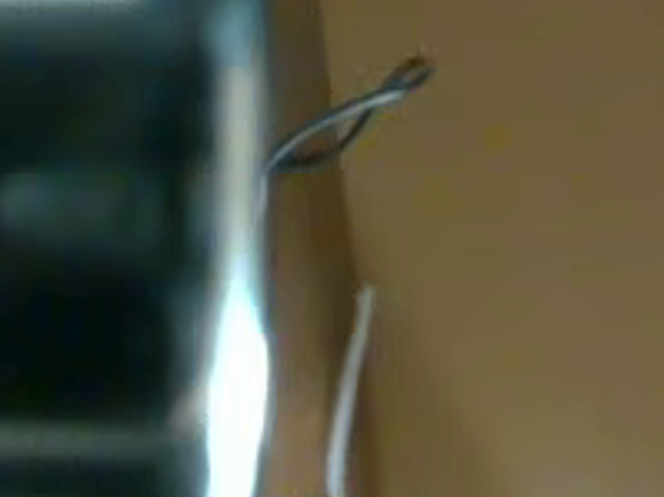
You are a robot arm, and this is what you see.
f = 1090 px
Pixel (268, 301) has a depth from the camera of 72.0 centimetres.
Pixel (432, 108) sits 93.4 centimetres from the camera.
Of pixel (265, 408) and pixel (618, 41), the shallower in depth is pixel (265, 408).
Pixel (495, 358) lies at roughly 92.4 centimetres from the camera.
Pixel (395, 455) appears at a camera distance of 94.7 centimetres.
